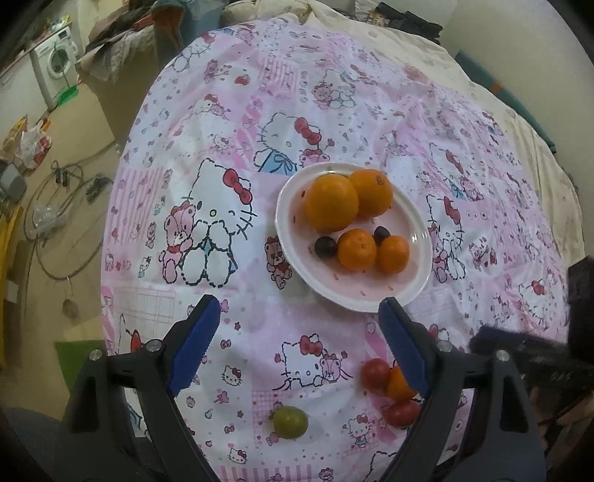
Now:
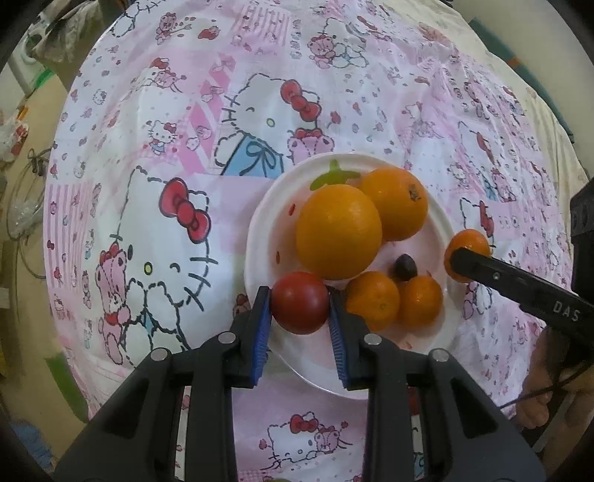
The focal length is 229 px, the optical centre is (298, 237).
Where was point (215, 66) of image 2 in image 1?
[249, 105]
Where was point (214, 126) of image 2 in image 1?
[252, 144]
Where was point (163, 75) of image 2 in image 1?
[216, 107]
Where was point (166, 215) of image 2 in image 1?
[227, 185]
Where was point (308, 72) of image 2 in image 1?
[313, 112]
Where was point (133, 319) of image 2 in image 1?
[194, 246]
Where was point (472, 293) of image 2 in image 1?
[443, 262]
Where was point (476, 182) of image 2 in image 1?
[441, 185]
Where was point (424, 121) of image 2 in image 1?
[398, 145]
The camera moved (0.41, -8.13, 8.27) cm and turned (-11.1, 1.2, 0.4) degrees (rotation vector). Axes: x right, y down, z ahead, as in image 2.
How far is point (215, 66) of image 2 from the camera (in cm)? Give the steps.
Match in image 1: (249, 105)
Lens distortion: too large to triangulate
Estimated depth ≈ 18.3 cm
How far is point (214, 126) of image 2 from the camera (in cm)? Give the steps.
Match in image 1: (252, 144)
Lens distortion: too large to triangulate
Estimated depth ≈ 16.8 cm
